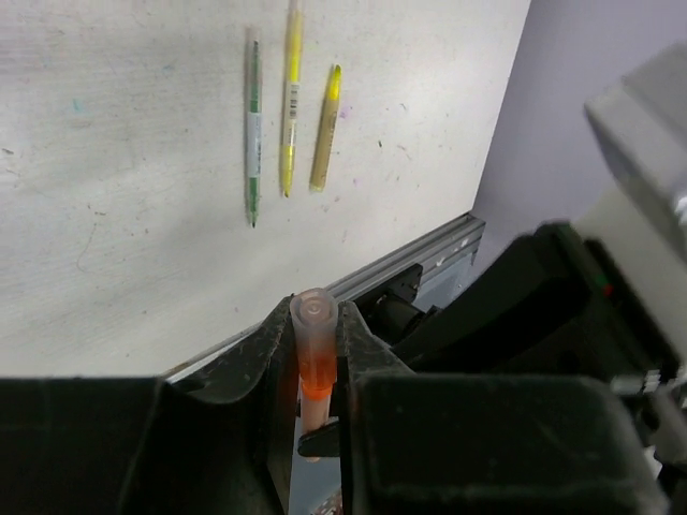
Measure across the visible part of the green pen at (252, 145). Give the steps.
Real span ≈ 14.3 cm
Edge pixels: (252, 225), (254, 28)
Apparent span = √((254 − 252)² + (225 − 28)²) = 197 px
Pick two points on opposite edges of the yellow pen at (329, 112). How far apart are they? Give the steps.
Real span ≈ 10.4 cm
Edge pixels: (316, 189), (338, 66)
Apparent span = √((338 − 316)² + (189 − 66)²) = 125 px
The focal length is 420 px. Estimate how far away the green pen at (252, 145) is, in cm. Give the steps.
Depth = focal length × real span ÷ apparent span = 420 × 14.3 ÷ 197 = 30.5 cm
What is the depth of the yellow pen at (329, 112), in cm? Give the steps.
Depth = focal length × real span ÷ apparent span = 420 × 10.4 ÷ 125 = 34.9 cm
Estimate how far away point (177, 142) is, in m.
0.271
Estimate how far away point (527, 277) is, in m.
0.135
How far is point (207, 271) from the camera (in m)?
0.339
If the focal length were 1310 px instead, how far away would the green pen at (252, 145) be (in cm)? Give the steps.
Depth = focal length × real span ÷ apparent span = 1310 × 14.3 ÷ 197 = 95.1 cm
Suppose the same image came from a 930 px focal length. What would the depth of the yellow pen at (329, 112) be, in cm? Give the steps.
Depth = focal length × real span ÷ apparent span = 930 × 10.4 ÷ 125 = 77.4 cm
